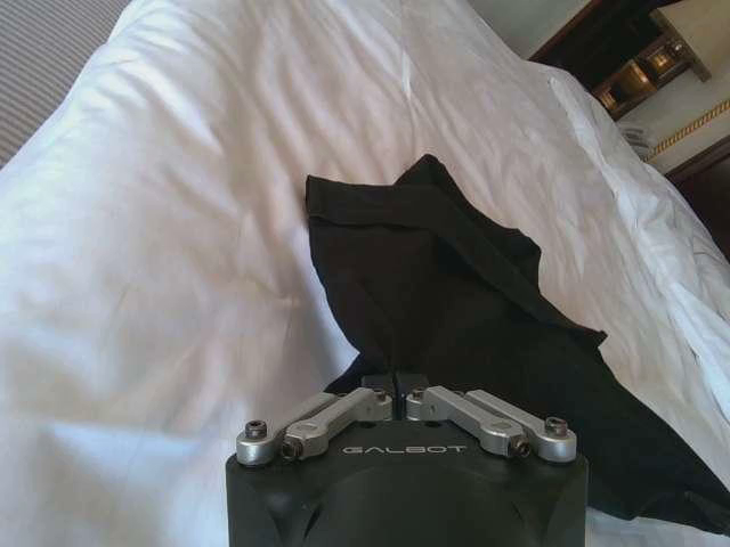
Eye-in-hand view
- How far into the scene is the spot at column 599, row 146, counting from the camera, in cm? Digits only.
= 136.4
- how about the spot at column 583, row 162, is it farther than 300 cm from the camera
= no
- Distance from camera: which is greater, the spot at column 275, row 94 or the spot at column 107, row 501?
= spot at column 275, row 94
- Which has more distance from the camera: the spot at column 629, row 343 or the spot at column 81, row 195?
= spot at column 629, row 343
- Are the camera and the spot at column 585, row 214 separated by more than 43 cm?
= yes
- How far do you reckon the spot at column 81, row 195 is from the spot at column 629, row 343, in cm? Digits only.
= 79.0
